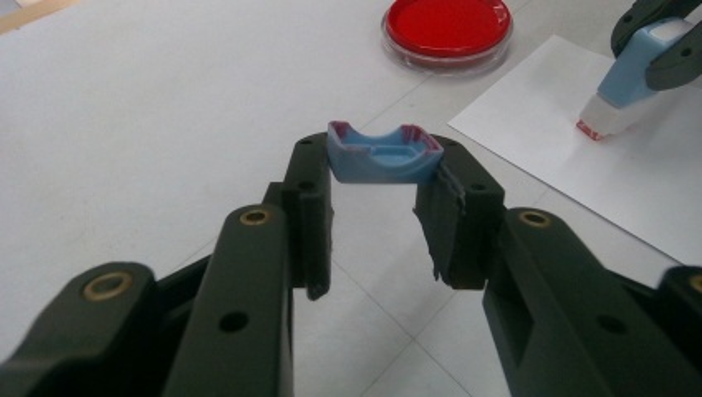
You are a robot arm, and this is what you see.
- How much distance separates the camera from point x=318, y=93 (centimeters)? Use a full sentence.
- Point x=318, y=93 is at a depth of 21 centimeters.
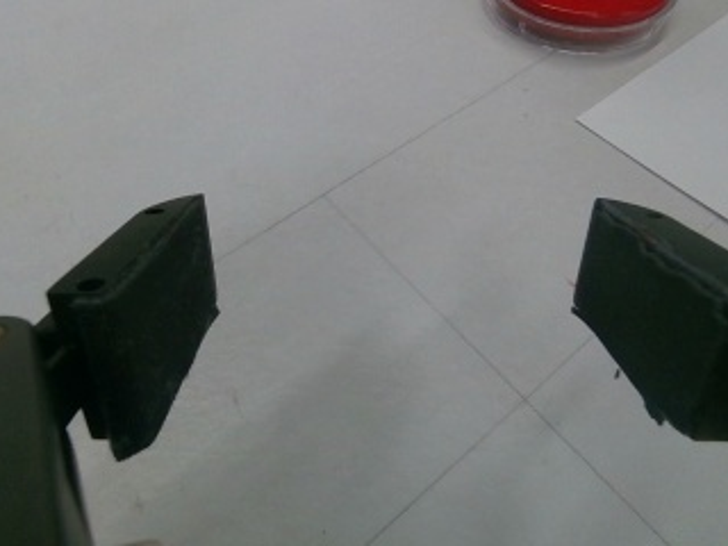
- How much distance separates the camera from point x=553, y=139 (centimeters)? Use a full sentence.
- Point x=553, y=139 is at a depth of 18 centimeters.
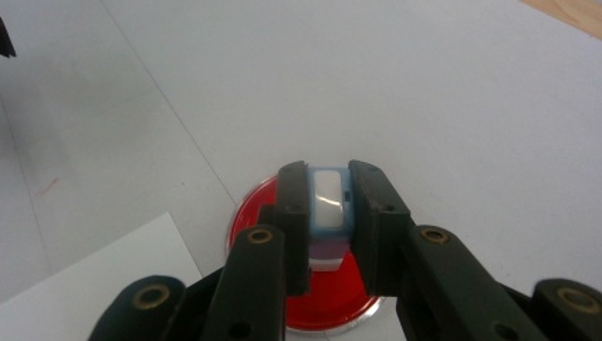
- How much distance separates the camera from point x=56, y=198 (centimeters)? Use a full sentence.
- Point x=56, y=198 is at a depth of 17 centimeters.
